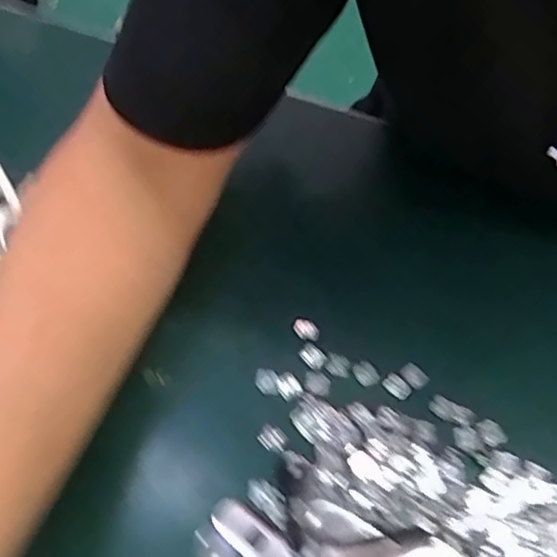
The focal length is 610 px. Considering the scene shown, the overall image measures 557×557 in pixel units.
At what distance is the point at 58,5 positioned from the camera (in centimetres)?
144.6

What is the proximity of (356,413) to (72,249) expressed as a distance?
16.8cm

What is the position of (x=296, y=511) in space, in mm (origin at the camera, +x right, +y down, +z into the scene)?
(9, 115, 305)

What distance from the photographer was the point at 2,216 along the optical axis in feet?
1.197

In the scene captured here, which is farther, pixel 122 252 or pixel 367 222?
pixel 367 222

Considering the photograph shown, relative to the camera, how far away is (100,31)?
59.35 inches

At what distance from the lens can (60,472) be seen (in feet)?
0.937

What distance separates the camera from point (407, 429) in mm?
322

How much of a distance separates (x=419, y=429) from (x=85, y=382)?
0.171 metres

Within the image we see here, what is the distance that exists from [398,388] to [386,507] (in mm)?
62

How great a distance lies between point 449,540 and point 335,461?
0.065 meters

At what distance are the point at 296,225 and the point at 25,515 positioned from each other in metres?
0.219

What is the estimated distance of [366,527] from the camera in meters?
0.297

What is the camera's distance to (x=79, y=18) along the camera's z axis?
1.488m

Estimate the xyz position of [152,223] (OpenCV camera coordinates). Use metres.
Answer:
(-0.064, -0.028, 0.315)

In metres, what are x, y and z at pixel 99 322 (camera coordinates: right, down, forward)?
(-0.088, 0.021, 0.304)

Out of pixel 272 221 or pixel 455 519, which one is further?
pixel 272 221

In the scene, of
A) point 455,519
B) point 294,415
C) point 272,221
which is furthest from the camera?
point 272,221

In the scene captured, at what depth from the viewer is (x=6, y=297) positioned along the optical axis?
0.966ft

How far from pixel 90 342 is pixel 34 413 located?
1.60 inches

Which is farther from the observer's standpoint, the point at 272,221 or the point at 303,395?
the point at 272,221

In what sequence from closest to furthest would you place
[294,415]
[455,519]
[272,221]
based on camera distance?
[455,519] → [294,415] → [272,221]

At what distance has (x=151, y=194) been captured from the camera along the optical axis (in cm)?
31.4
